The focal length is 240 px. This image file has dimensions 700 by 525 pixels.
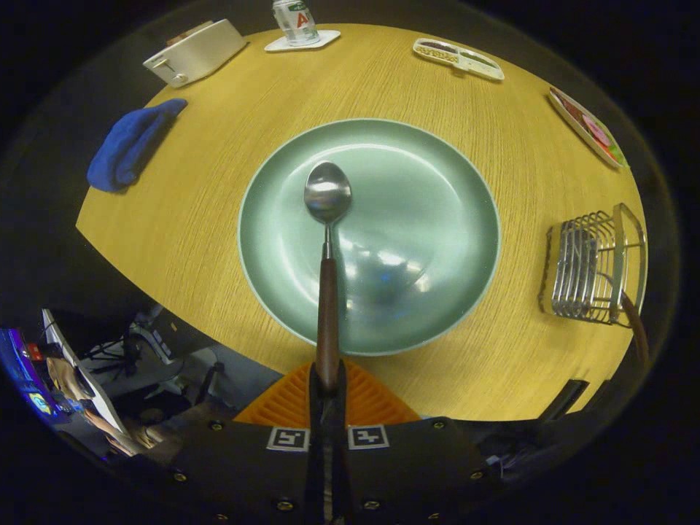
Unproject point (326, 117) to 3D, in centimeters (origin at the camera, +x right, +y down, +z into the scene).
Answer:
(-2.1, -19.1, 22.4)

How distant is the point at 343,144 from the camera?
0.669ft

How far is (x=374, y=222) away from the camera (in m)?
0.20

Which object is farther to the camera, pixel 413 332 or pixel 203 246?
pixel 203 246

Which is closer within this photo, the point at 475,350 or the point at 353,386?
the point at 353,386

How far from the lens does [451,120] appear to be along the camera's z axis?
0.21 meters

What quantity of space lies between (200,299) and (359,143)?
0.786ft

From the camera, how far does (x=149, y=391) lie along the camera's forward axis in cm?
69.5

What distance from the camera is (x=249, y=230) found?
0.19m

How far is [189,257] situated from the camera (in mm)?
216

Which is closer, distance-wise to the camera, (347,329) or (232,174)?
(347,329)

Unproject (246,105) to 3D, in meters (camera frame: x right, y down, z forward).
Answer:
(-0.136, -0.258, 0.242)

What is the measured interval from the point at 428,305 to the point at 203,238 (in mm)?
230

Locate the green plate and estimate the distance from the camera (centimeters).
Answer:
(434, 291), 18.5 centimeters

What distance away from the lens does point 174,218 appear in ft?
0.74

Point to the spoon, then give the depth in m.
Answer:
[328,240], 0.180 m

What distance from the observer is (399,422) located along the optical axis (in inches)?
2.84

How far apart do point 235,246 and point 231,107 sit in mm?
254

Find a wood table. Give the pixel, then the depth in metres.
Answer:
[201,211], 0.221 metres

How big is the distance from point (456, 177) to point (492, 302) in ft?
0.42
